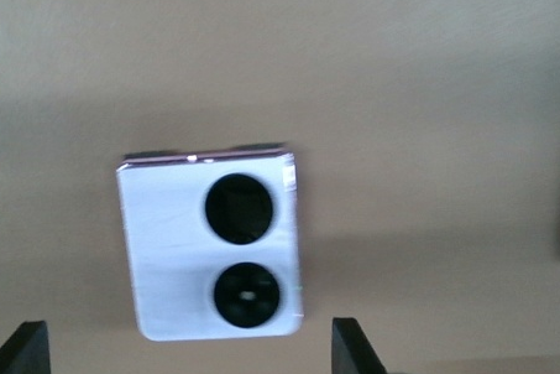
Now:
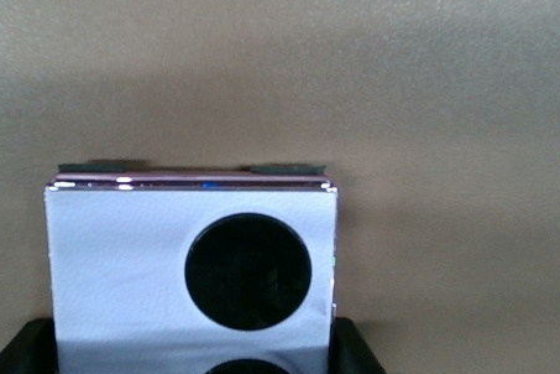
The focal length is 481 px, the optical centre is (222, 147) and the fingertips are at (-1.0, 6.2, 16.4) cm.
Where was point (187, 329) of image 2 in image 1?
[207, 247]
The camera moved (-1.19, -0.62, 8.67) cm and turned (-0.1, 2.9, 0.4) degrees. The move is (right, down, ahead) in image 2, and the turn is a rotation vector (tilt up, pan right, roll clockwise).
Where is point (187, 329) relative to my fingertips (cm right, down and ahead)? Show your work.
Match in image 1: (207, 247)
Lens distortion: small
Without the rotation = (207, 247) rotated by (0.1, -2.9, -0.4) degrees = (183, 247)
Shift in y = 247 - 329 = -82 px
Pixels from centre = 247 - 147 = 100 px
Depth = (focal length * move down - pixels from centre * move ahead) / shift = (481 * (-0.62) - 100 * 8.67) / (-82) = (-298.22 - 867) / (-82) = -1165.22 / (-82) = 14.2 cm
Right of the camera = (x - centre x) * depth / focal length = (187 - 222) * 14.2 / 481 = -1.0 cm
Down from the camera = (y - centre y) * depth / focal length = (329 - 147) * 14.2 / 481 = 5.4 cm
From the fingertips = (right, down, depth) - fingertips = (-1.0, 5.4, 14.2) - (-1.0, 6.2, 16.4) = (0.0, -0.8, -2.2) cm
Would the fingertips close on that exact spot? maybe
